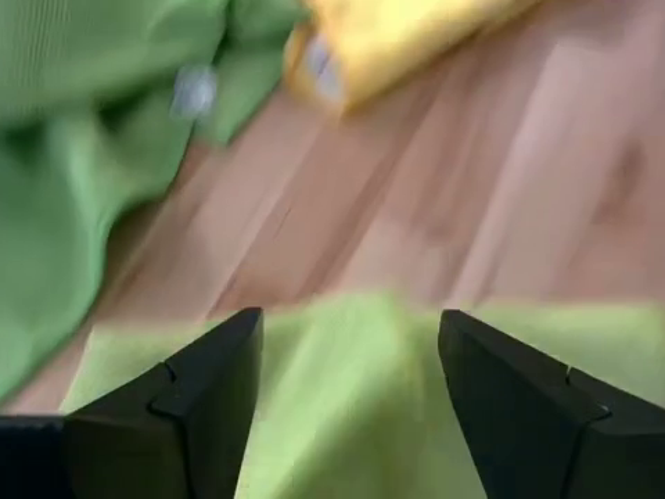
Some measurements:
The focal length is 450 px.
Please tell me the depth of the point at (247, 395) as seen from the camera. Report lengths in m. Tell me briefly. The camera sees the point at (247, 395) at a depth of 0.091 m.
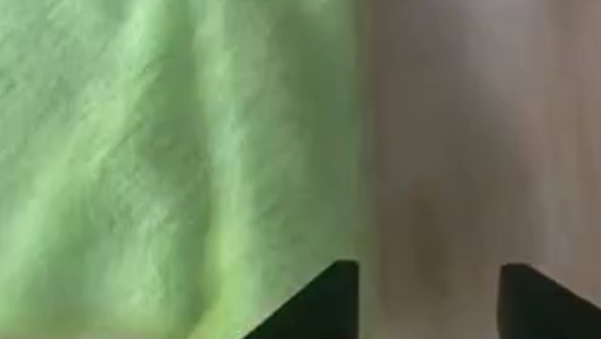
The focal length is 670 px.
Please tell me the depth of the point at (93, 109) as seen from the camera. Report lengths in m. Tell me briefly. The camera sees the point at (93, 109) at a depth of 0.168 m.
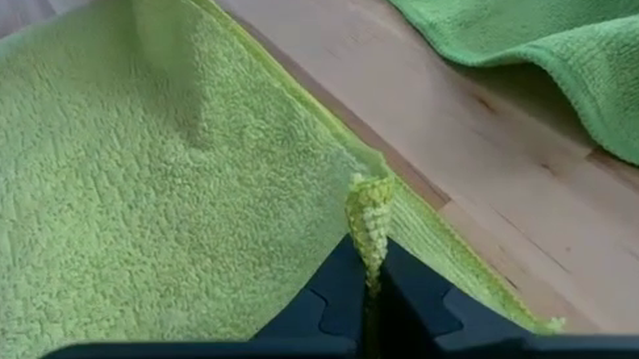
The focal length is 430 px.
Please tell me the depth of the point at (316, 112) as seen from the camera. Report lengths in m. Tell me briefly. The camera sees the point at (316, 112) at a depth of 0.186 m.
